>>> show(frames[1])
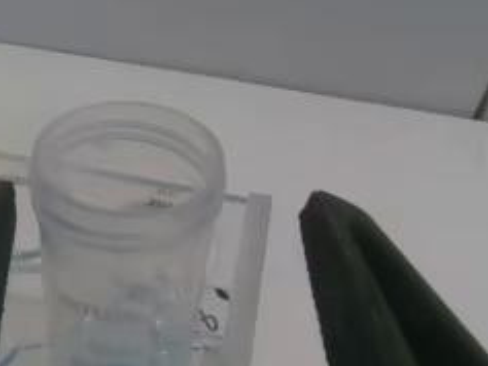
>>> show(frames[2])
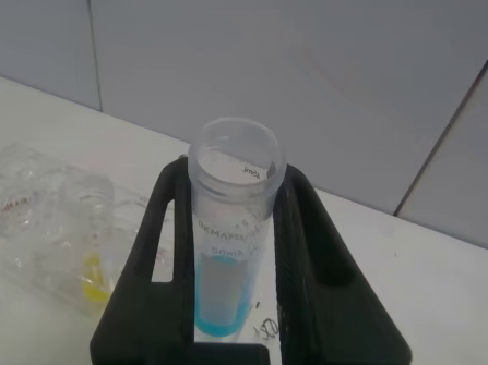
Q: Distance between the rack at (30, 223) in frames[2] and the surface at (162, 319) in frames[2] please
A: Looks like 11.2 inches.
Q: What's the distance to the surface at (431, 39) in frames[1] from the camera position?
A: 13.5 inches.
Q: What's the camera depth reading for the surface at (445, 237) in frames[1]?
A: The depth is 11.5 inches.
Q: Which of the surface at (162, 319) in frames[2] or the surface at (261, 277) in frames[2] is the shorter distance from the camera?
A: Pretty sure it's the surface at (162, 319) in frames[2].
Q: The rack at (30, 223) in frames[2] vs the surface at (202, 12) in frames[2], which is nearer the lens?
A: The rack at (30, 223) in frames[2], it seems.
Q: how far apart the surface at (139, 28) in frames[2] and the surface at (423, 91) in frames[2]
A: The distance is about 11.7 inches.
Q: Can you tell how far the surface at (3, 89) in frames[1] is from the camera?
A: Estimated at 12.9 inches.
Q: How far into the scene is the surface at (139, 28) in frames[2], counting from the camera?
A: The camera is 15.5 inches from the surface at (139, 28) in frames[2].
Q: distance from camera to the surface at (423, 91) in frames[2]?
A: The surface at (423, 91) in frames[2] sits about 12.9 inches away.
